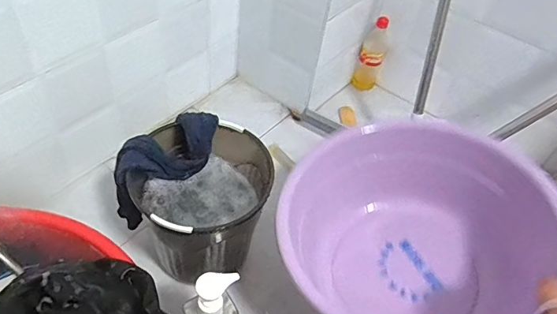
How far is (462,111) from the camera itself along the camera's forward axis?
1.287 meters

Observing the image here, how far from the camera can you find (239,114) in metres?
1.266

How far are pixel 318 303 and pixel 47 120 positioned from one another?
63.7 centimetres

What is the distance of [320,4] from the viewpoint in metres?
1.052

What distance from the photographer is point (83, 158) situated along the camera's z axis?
0.970 m

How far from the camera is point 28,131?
32.95 inches

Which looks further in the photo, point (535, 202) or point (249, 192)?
point (249, 192)

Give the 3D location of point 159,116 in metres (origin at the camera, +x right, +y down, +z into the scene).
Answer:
(-0.306, -0.103, 1.130)

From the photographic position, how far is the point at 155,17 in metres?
0.982

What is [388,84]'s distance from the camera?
1.345m

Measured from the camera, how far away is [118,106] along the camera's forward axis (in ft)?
3.298

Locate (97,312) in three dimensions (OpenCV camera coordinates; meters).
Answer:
(-0.222, 0.190, 0.524)

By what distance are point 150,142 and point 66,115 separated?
247mm

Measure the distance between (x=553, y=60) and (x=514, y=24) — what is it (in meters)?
0.118

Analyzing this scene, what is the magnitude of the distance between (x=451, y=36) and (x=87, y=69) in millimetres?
892

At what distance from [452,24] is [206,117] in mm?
712

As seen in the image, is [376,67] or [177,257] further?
[376,67]

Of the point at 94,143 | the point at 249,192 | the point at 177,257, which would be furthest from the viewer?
the point at 94,143

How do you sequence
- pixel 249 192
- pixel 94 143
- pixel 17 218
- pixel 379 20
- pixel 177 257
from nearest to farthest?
pixel 17 218
pixel 177 257
pixel 249 192
pixel 94 143
pixel 379 20

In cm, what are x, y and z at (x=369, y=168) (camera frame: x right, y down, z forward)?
(16.6, 2.2, 84.2)

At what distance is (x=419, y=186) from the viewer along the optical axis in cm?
84.8

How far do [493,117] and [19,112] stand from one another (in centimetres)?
113.8

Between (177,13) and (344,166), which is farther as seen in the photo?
(177,13)
